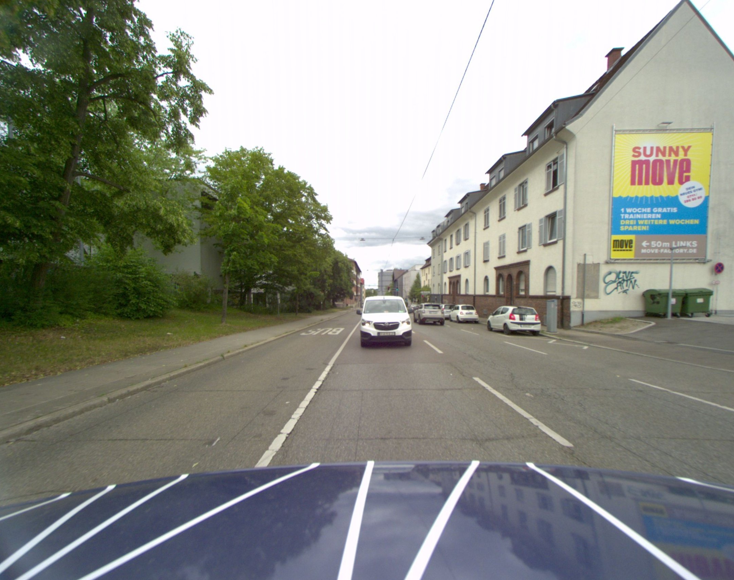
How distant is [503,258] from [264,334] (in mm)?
19513

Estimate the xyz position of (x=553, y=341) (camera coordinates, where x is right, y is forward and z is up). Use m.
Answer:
(8.59, 14.03, -2.40)

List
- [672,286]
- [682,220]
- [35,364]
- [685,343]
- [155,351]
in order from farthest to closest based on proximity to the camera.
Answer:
[682,220] → [672,286] → [685,343] → [155,351] → [35,364]

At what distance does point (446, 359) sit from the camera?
8882mm

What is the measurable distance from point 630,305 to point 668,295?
5.02 ft

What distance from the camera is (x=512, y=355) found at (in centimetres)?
992

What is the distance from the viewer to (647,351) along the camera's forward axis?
34.6ft

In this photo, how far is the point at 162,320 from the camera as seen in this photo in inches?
568

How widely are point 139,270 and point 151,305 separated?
1635mm

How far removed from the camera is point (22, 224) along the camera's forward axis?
7.48 metres

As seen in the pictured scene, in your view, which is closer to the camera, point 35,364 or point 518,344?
point 35,364

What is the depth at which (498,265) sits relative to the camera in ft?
86.0

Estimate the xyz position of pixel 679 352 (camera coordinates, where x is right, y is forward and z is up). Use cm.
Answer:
(1038, 1004, -207)

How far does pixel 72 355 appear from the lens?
7.92m

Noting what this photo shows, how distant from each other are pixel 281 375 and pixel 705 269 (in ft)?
71.6

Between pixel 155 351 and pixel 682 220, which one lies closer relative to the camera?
pixel 155 351

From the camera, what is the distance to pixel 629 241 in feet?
52.6

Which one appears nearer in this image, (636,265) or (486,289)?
(636,265)

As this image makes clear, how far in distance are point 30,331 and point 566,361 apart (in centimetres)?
1531

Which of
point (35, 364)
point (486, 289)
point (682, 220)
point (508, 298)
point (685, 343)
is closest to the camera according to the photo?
point (35, 364)

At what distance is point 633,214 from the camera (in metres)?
16.1

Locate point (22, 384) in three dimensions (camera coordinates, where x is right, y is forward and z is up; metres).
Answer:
(-6.39, 5.76, -1.77)

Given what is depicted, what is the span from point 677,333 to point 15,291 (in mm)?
22835
